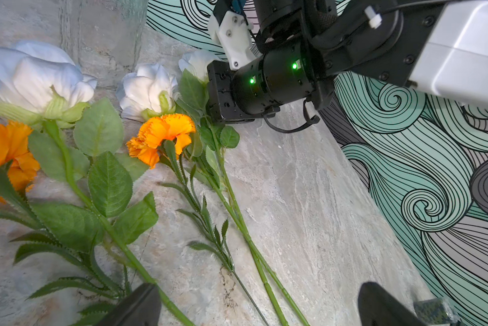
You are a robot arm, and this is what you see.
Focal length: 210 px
* **Up or down in image to aim the jaws at the white rose at <147, 94>:** up
* **L/R of the white rose at <147, 94> w.r.t. gripper:** left
